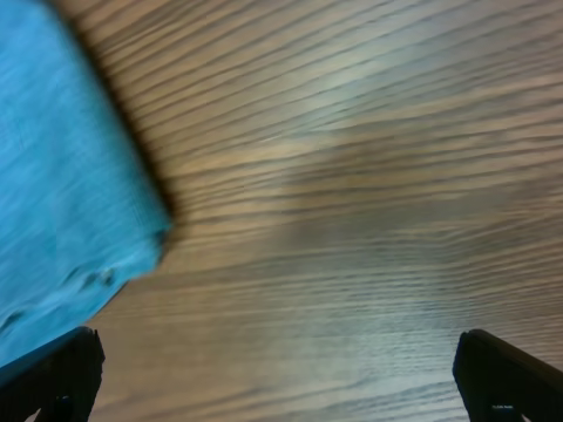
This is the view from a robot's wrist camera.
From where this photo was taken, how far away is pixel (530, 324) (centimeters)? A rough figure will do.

22

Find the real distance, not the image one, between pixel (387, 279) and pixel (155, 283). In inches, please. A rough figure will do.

6

